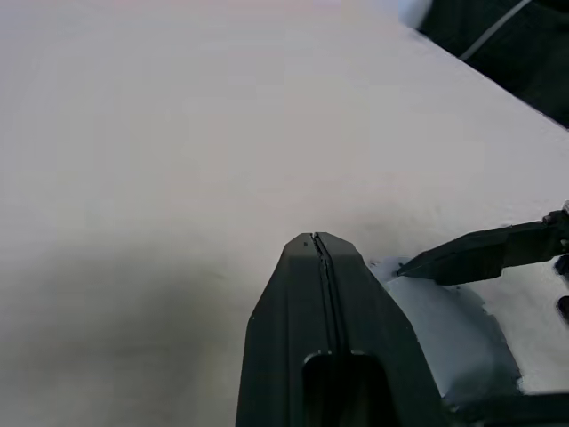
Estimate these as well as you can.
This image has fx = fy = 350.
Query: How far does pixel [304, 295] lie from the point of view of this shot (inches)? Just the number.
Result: 2.6
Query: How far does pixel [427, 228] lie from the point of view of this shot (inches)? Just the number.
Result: 10.8
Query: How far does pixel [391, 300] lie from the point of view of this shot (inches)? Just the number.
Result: 2.7
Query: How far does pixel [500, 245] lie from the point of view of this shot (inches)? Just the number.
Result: 6.8
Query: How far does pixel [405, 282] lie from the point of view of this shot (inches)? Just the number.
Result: 7.5
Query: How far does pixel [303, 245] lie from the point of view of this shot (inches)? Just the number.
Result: 3.3
